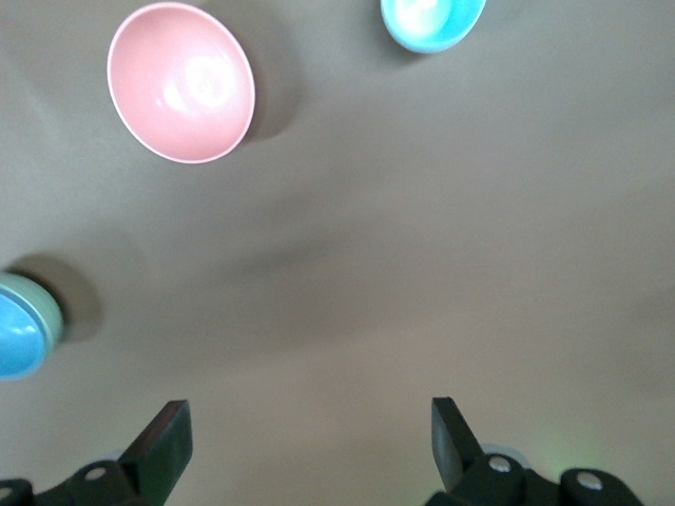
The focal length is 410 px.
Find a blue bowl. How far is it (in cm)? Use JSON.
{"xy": [423, 25], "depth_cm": 37.3}
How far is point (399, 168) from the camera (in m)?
0.434
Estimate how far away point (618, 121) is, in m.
0.398
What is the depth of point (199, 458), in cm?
65.9
